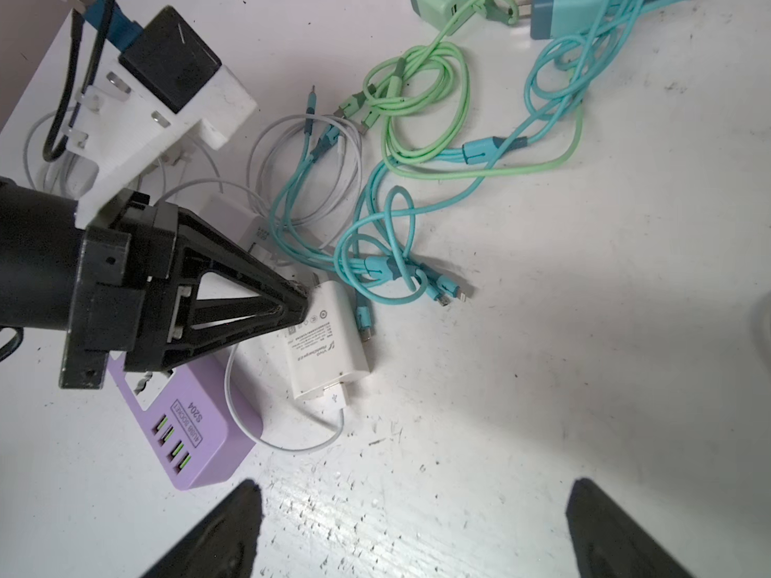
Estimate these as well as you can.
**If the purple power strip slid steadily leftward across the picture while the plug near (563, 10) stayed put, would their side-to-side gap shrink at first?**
no

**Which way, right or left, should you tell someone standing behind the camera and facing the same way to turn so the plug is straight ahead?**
right

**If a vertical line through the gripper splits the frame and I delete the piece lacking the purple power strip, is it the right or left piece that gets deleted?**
right

